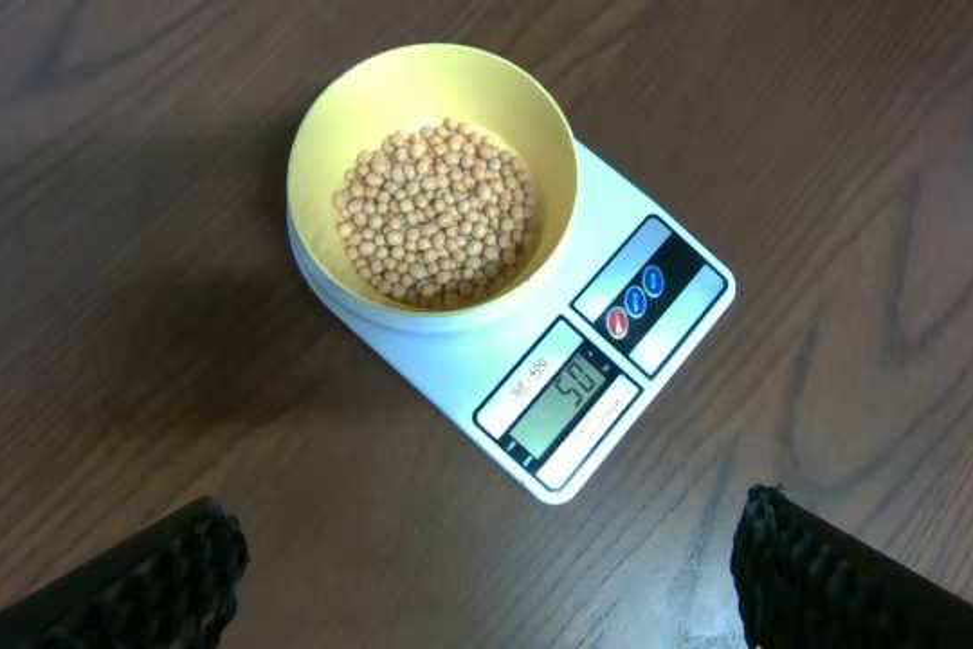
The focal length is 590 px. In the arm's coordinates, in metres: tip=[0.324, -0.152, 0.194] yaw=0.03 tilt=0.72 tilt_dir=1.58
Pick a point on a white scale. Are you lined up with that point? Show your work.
White scale: at (568, 366)
Where the gripper would land if lowered straight down: (483, 500)
Offset right in the picture ≈ 0.041 m
Offset up in the picture ≈ 0.063 m
Picture right, in the arm's axes = (cos(yaw), sin(yaw)) = (cos(0.03), sin(0.03)) = (1.000, 0.030)
Picture up, in the arm's axes = (-sin(yaw), cos(yaw)) = (-0.030, 1.000)
Move = offset right · picture right + offset up · picture up = 0.041 · (1.000, 0.030) + 0.063 · (-0.030, 1.000) = (0.039, 0.064) m
Goal = tip + move = (0.324, -0.152) + (0.039, 0.064) = (0.363, -0.088) m
Distance to move = √(0.039² + 0.064²) = 0.075 m
Lined up (within 0.02 m)? 0.075 ≥ 0.02, so no
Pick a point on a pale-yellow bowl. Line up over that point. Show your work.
Pale-yellow bowl: at (420, 83)
Where the gripper would land if lowered straight down: (483, 500)
Offset right in the picture ≈ -0.031 m
Offset up in the picture ≈ 0.186 m
Picture right, in the arm's axes = (cos(yaw), sin(yaw)) = (cos(0.03), sin(0.03)) = (1.000, 0.030)
Picture up, in the arm's axes = (-sin(yaw), cos(yaw)) = (-0.030, 1.000)
Move = offset right · picture right + offset up · picture up = -0.031 · (1.000, 0.030) + 0.186 · (-0.030, 1.000) = (-0.037, 0.185) m
Goal = tip + move = (0.324, -0.152) + (-0.037, 0.185) = (0.287, 0.033) m
Distance to move = √((-0.037)² + 0.185²) = 0.189 m
Lined up before the move (within 0.02 m)? 0.189 ≥ 0.02, so no
